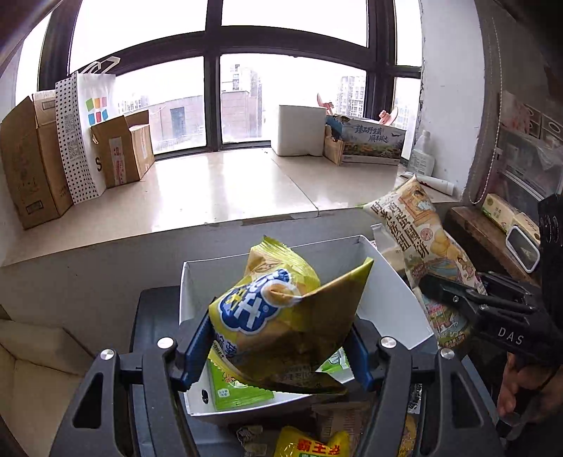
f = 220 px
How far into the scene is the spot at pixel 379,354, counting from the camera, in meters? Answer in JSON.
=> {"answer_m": 0.070}
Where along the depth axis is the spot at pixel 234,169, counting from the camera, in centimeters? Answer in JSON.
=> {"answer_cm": 57.5}
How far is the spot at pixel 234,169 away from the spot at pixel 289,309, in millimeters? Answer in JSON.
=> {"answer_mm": 562}
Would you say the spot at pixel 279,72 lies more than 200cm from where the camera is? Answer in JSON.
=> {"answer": false}
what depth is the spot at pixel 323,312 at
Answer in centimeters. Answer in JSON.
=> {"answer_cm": 8.1}
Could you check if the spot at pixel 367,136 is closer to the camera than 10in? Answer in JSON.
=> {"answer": false}
